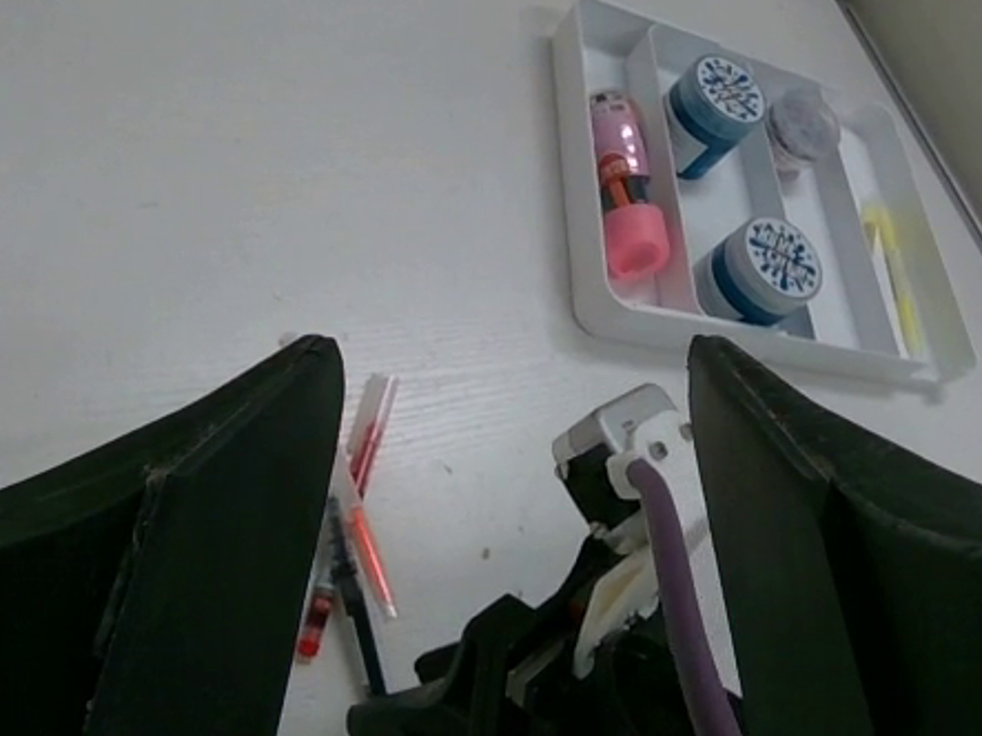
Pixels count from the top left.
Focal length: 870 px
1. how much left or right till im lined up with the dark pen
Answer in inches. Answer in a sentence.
Measured sideways from the fingers, the position of the dark pen is 3.3 inches to the left.
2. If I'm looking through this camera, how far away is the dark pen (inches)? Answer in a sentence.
In camera coordinates, the dark pen has a depth of 15.4 inches.
